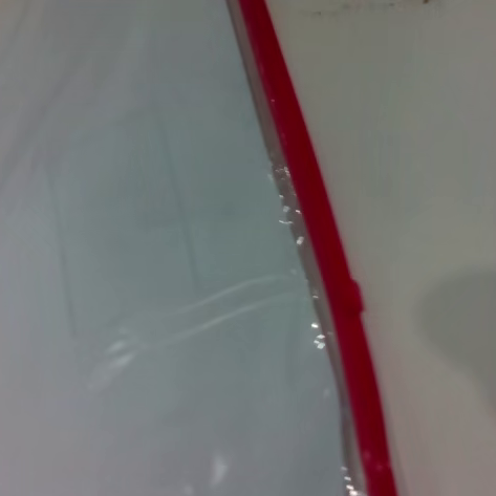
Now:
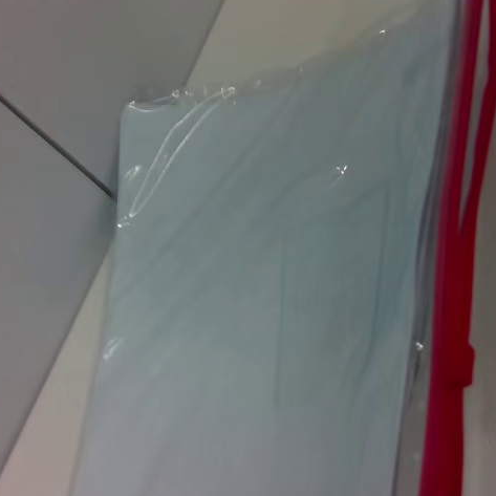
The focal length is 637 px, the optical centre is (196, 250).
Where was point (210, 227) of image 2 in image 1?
out of view
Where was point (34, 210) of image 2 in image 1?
out of view
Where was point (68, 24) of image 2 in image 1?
out of view
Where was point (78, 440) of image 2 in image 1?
out of view
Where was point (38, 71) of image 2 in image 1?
out of view
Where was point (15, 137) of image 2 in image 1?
out of view
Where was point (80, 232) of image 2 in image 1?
out of view
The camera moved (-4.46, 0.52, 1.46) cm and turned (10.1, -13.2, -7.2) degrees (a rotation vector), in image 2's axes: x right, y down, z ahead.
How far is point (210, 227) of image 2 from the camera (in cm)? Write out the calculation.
Same point in image 1: out of view, so can't triangulate
Estimated depth ≈ 35.9 cm
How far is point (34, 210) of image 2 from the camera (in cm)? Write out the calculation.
Same point in image 1: out of view, so can't triangulate
Estimated depth ≈ 36.0 cm
